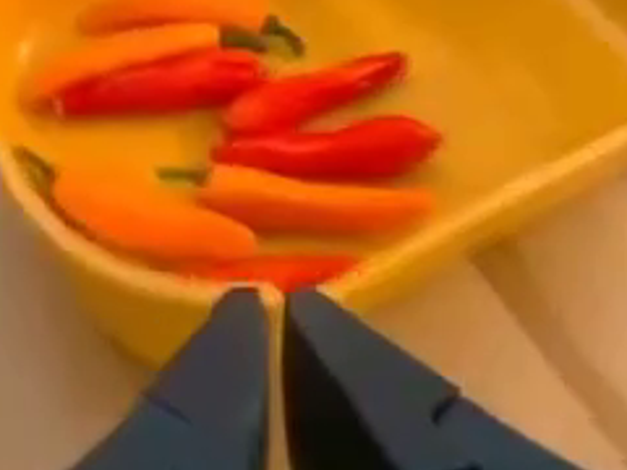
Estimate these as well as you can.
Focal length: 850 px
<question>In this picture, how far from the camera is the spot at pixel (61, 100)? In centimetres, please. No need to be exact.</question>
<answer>Roughly 22 centimetres from the viewpoint.</answer>
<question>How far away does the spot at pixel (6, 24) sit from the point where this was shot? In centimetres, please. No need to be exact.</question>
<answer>Roughly 22 centimetres.</answer>
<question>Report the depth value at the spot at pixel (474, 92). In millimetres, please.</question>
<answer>About 246 millimetres from the camera.</answer>
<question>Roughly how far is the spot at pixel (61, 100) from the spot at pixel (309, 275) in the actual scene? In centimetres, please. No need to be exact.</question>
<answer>Close to 8 centimetres.</answer>
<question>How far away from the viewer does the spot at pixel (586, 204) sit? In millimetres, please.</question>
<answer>Maybe 236 millimetres.</answer>
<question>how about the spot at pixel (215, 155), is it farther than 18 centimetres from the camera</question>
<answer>Yes.</answer>
